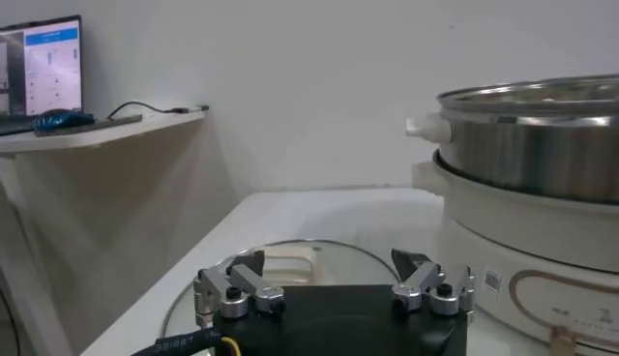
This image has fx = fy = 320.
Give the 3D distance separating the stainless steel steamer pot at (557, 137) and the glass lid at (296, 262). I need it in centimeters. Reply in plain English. Close to 27.7 centimetres.
